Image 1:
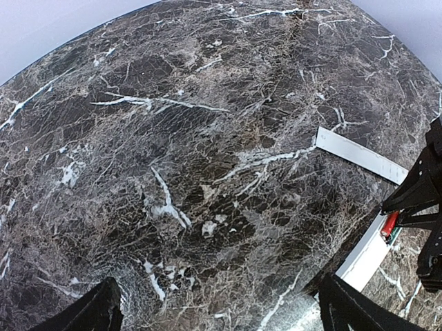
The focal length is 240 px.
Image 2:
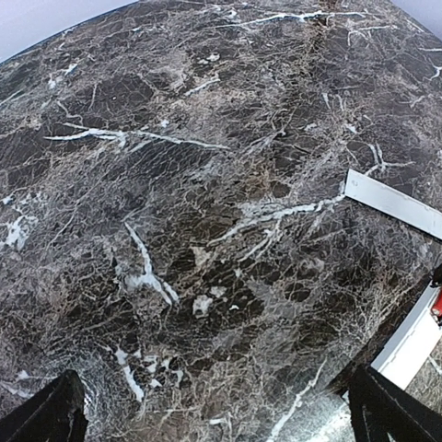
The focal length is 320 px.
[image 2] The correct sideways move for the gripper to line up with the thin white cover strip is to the right.
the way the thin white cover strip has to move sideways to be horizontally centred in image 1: left.
